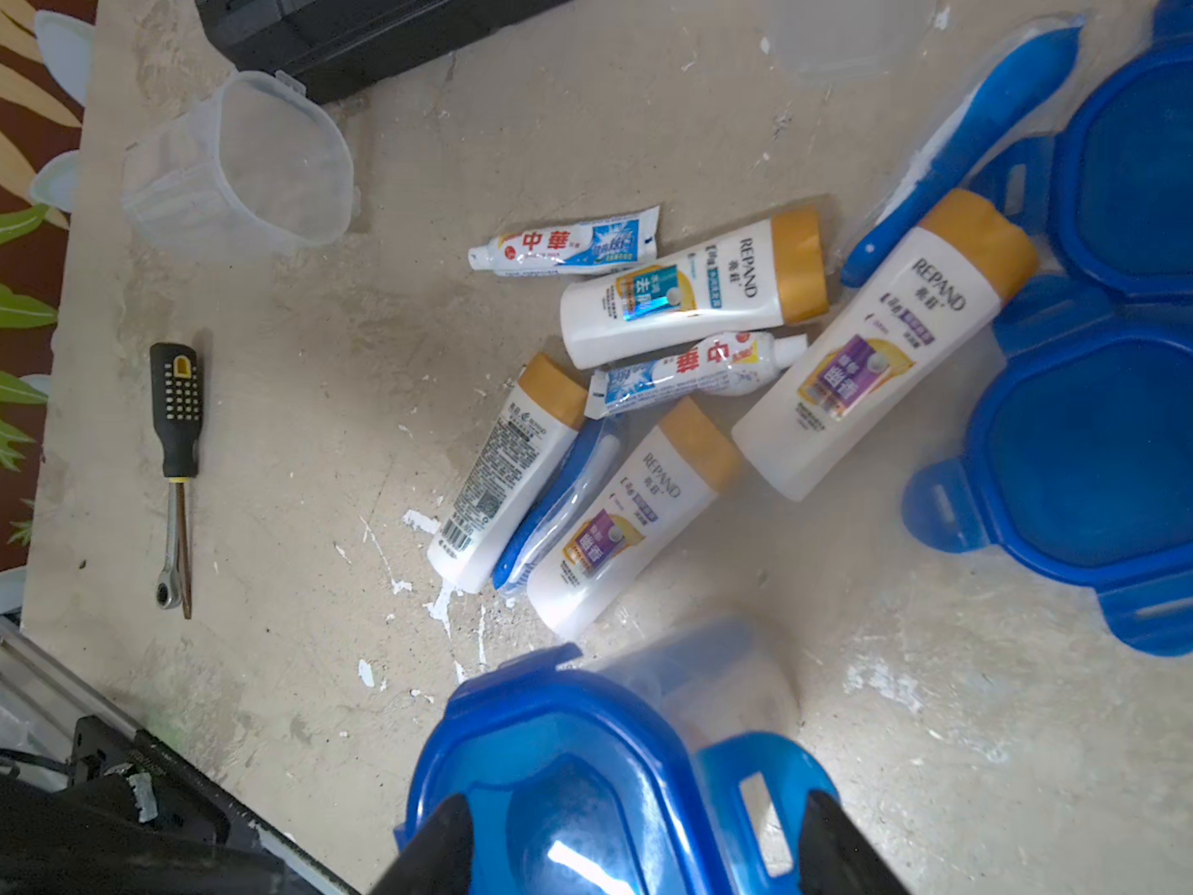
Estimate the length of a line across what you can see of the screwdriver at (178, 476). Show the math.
True size ≈ 19.1 cm
Opposite edges: (175, 344), (183, 617)
Size in the image = √((183 - 175)² + (617 - 344)²) = 273 px
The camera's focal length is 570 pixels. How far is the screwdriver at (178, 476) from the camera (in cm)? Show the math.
Distance from the camera = focal length × true size / size in the image = 570 × 19.1 / 273 = 39.9 cm
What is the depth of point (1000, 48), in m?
0.214
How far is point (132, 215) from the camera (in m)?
0.367
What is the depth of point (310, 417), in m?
0.378
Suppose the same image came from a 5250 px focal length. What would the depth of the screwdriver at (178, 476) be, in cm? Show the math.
Distance from the camera = focal length × true size / size in the image = 5250 × 19.1 / 273 = 367.3 cm
